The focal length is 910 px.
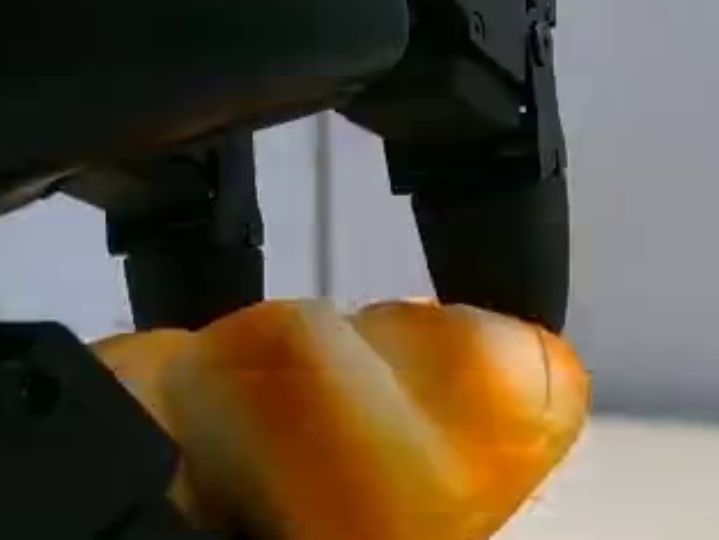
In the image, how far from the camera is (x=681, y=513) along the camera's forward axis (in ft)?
1.055

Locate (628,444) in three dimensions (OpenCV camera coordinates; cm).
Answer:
(11.8, 7.7, 38.9)

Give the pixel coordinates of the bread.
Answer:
[364, 437]

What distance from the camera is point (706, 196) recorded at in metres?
0.432

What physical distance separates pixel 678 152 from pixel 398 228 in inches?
5.90

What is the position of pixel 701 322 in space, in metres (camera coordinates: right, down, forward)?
(0.174, 0.027, 0.449)

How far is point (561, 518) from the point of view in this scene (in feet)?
1.055

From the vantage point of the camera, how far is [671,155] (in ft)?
1.422

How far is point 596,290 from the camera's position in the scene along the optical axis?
465 mm

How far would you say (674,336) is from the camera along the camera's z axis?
45.5 centimetres

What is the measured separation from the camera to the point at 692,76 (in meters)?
0.421

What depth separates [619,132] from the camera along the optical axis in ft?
1.442
